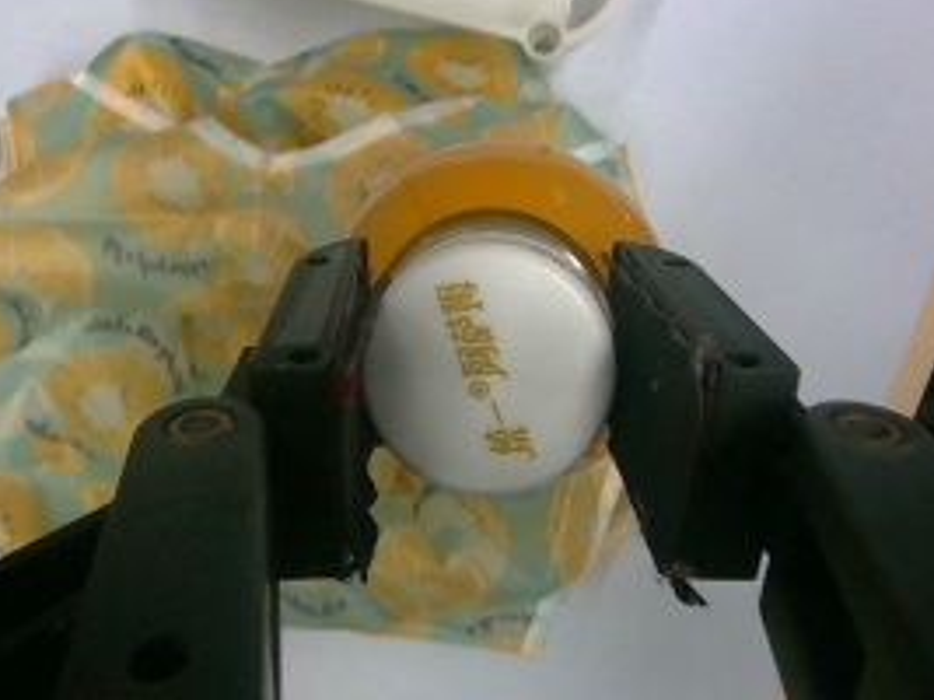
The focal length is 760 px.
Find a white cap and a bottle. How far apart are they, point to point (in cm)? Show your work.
White cap: at (487, 358), depth ≈ 9.4 cm
Bottle: at (494, 222), depth ≈ 9.9 cm
Gap across the image ≈ 1.7 cm
Depth gap = 9.9 - 9.4 = 0.5 cm
Distance = sqrt(gap across the image^2 + depth gap^2) = sqrt(1.7^2 + 0.5^2) = 1.8 cm
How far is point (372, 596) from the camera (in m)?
0.280
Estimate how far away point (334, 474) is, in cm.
7.9
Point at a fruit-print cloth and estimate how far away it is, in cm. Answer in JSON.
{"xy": [194, 162], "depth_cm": 26.3}
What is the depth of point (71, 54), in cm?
35.6
